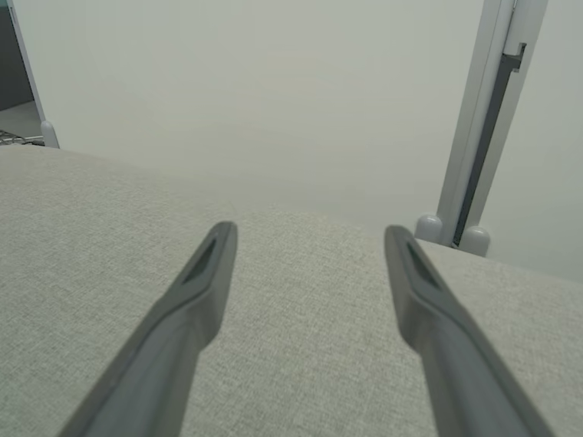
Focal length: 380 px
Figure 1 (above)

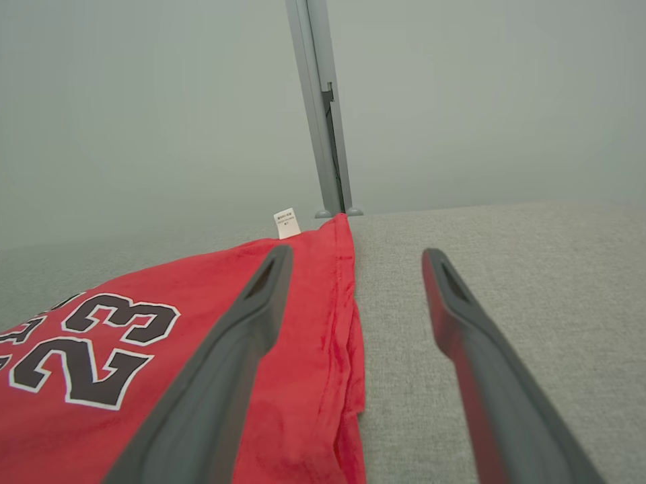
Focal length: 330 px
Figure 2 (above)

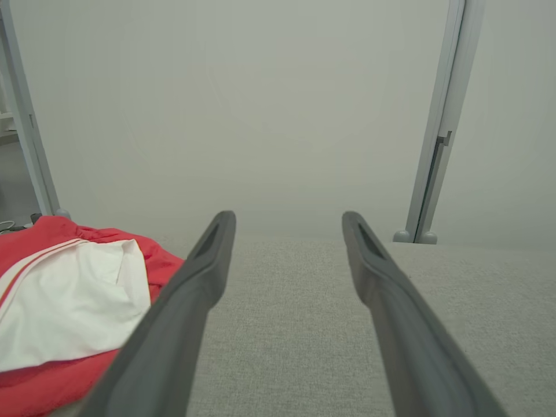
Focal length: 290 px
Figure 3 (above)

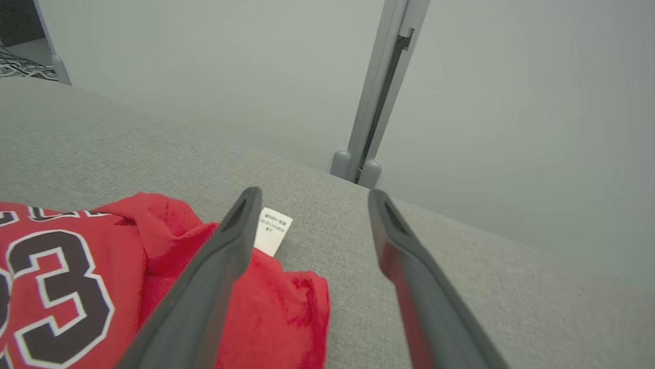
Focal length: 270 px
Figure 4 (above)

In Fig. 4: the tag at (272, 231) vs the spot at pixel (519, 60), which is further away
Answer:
spot at pixel (519, 60)
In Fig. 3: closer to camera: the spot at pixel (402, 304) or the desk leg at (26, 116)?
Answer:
spot at pixel (402, 304)
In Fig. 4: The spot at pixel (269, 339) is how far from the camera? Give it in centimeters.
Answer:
15.6
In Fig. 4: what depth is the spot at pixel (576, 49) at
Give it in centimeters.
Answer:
37.4
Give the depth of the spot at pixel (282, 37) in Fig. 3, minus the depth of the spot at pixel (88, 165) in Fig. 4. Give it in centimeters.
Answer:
32.4
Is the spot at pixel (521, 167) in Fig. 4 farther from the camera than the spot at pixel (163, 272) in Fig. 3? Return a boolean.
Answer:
True
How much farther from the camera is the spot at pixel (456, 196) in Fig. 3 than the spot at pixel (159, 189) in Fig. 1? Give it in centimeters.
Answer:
27.8
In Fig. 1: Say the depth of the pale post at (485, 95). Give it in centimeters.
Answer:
47.3
